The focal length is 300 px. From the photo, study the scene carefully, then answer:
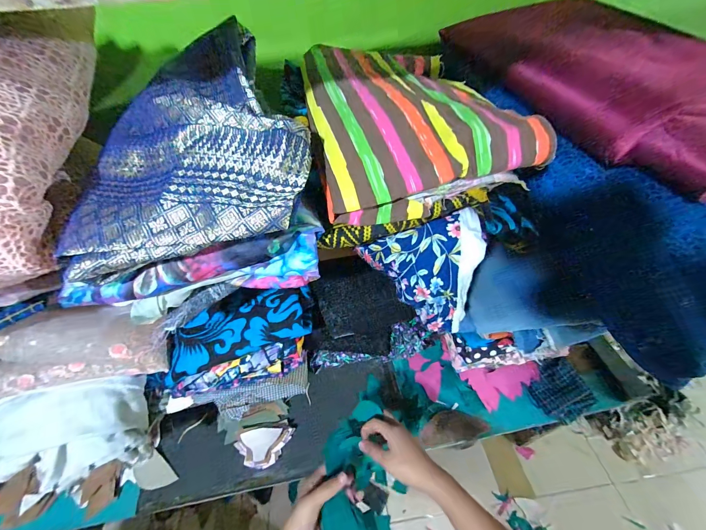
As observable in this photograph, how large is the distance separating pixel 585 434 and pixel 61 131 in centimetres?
168.8

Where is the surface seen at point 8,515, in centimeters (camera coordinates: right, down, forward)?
(-64.5, 46.9, 55.6)

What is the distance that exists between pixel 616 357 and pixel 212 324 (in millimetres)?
1620

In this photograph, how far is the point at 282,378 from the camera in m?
0.422

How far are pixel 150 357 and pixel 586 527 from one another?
1439 mm

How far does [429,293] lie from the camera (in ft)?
0.901

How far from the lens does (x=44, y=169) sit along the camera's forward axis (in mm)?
211

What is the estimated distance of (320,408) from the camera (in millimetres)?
670

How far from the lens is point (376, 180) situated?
22.9 cm

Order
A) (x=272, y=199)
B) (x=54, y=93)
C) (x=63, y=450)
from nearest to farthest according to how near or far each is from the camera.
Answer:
1. (x=272, y=199)
2. (x=54, y=93)
3. (x=63, y=450)

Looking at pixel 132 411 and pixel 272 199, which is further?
pixel 132 411

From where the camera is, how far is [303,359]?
428 mm

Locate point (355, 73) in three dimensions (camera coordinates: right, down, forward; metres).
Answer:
(0.003, -0.203, 0.315)

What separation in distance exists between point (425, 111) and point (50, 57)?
32.8 cm

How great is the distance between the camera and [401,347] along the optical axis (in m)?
0.443

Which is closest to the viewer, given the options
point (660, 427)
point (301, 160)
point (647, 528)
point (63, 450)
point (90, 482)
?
point (301, 160)

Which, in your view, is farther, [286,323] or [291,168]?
[286,323]

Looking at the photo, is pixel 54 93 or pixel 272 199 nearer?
pixel 272 199

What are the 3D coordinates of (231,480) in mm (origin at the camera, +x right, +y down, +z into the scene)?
(-241, 428, 589)

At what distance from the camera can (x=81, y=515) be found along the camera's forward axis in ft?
1.815

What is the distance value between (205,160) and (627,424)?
171.5 cm

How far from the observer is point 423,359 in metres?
0.717
